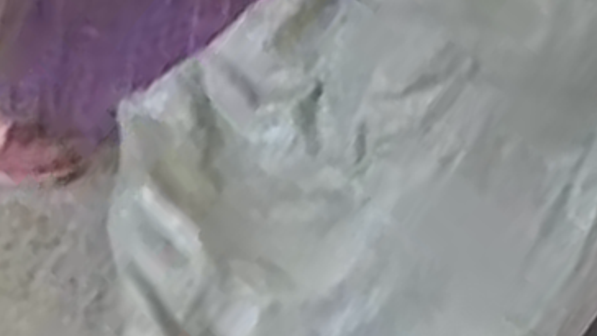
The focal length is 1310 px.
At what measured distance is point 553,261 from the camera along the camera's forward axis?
129.8cm

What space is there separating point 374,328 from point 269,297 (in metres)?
0.113

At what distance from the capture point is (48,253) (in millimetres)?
1658

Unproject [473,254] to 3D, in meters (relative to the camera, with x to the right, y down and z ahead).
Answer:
(0.171, 0.086, 1.323)

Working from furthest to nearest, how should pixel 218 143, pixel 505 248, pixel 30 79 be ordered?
1. pixel 30 79
2. pixel 218 143
3. pixel 505 248

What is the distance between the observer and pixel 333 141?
140.9 centimetres

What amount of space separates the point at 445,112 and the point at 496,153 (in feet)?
0.218

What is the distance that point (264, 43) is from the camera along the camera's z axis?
1488mm

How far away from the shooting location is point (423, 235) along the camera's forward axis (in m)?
1.339

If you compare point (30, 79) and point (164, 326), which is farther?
point (30, 79)

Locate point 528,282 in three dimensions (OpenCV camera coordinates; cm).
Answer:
(22.2, 11.2, 130.5)

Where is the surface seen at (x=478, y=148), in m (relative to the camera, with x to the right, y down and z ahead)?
(0.176, -0.019, 1.320)

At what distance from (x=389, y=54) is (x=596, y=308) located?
32.6cm

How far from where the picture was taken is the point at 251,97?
1.472 meters

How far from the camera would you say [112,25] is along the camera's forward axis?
186.2cm

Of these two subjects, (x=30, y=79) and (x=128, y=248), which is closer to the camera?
(x=128, y=248)

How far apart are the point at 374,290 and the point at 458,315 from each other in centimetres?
8.8

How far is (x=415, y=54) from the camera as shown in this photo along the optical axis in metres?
1.354

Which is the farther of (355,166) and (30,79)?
(30,79)

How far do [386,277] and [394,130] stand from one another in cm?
15.1

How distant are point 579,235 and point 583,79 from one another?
165 mm

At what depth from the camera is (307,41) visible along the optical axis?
1463 millimetres

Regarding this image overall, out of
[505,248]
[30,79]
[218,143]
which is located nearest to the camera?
[505,248]
